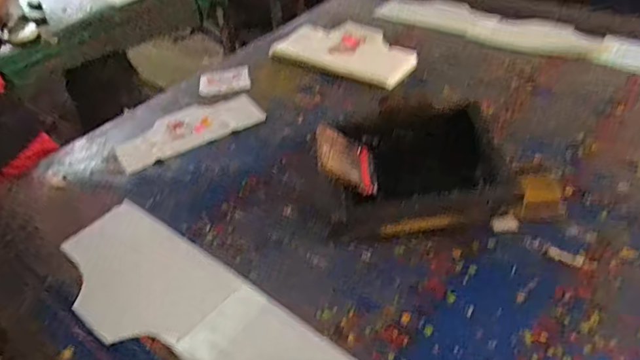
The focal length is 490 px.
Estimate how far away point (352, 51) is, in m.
1.11
